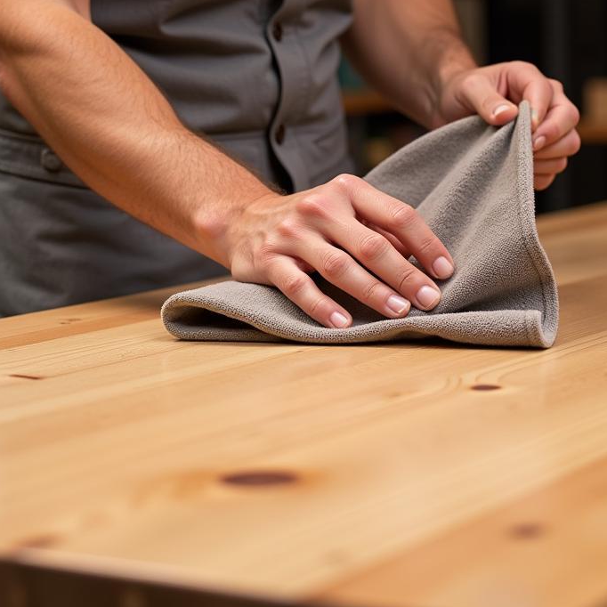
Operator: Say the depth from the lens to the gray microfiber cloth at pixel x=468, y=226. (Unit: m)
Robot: 1.819 metres.
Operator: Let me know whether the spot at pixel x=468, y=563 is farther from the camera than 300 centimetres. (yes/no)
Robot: No.
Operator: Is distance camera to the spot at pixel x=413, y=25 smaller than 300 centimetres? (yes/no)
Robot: Yes.
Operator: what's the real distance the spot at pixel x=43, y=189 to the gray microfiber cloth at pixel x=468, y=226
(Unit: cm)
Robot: 48.6 centimetres.
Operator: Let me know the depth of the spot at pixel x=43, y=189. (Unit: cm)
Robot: 207.8 centimetres.
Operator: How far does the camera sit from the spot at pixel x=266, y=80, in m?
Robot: 2.122 metres.
